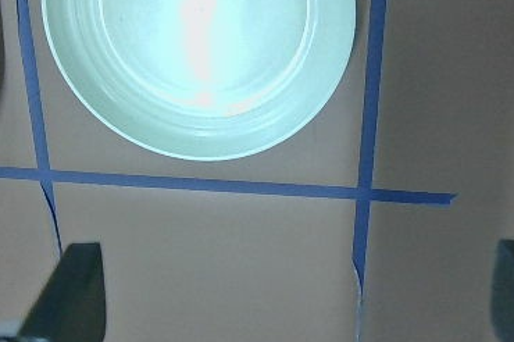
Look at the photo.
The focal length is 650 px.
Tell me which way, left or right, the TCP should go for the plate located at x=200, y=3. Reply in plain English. Aligning the TCP with the plate located at x=200, y=3 requires a shift to the left.
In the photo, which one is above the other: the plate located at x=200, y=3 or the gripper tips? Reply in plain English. In the photo, the plate located at x=200, y=3 is above the gripper tips.
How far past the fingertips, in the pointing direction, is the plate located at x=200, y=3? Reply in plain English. The gripper's remaining advance to be level with the plate located at x=200, y=3 is 10.7 inches.
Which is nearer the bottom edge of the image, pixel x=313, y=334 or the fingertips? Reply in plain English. Pixel x=313, y=334 is nearer the bottom of the image than the fingertips.
